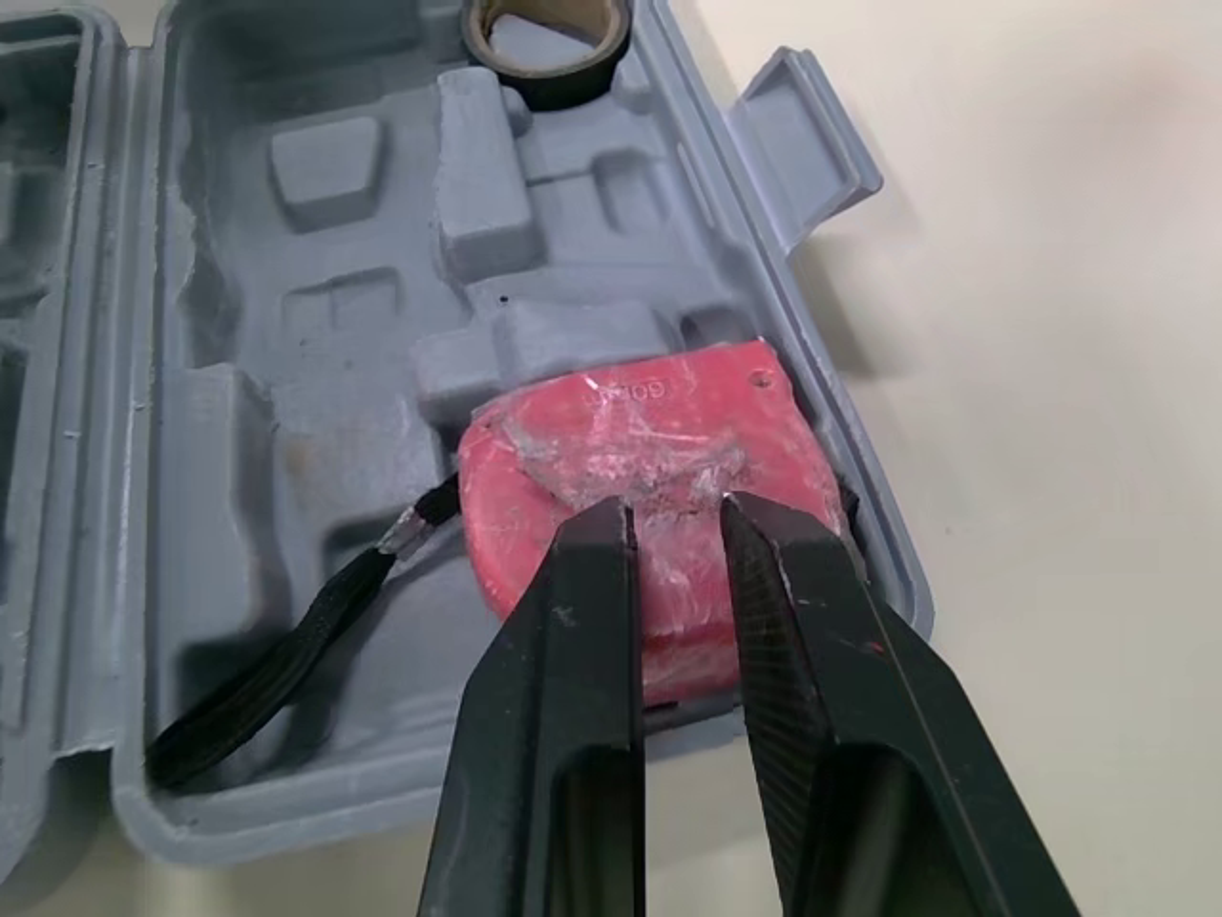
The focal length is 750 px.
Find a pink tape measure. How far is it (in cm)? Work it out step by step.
Location: (648, 449)
Endpoints: (618, 366), (696, 697)
Apparent span = sqrt((696 - 618)^2 + (697 - 366)^2) = 340 px
Physical span ≈ 5.4 cm
Distance from the camera = focal length * physical span / apparent span = 750 * 5.4 / 340 = 11.9 cm
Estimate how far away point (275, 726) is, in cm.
11.8
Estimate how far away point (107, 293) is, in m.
0.141
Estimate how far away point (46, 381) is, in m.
0.132
